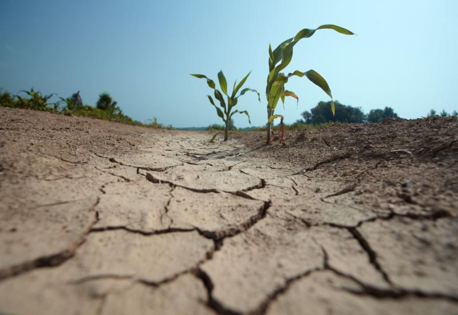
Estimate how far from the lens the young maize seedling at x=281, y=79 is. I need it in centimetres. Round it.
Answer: 76
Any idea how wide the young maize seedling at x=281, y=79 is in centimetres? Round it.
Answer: 24
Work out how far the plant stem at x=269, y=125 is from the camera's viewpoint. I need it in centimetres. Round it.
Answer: 88
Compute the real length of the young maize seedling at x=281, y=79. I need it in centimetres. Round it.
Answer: 40
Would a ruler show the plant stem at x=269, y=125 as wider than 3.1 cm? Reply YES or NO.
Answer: NO
